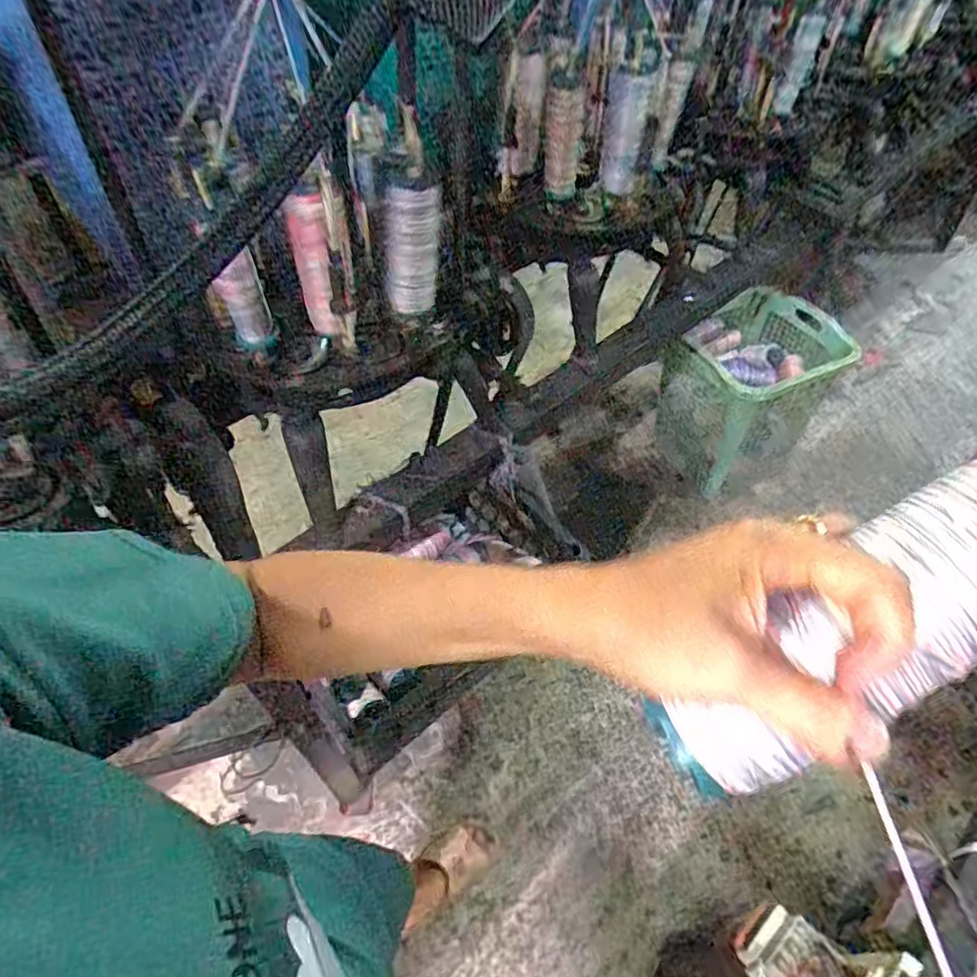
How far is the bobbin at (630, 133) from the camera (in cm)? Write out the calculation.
Endpoints: (633, 73), (615, 196)
Actual span: about 16.6 cm
Span in the image = sqrt((633 - 615)^2 + (196 - 73)^2) = 124 px
Focal length: about 630 px
Depth = focal length * actual span / span in the image = 630 * 16.6 / 124 = 84.3 cm
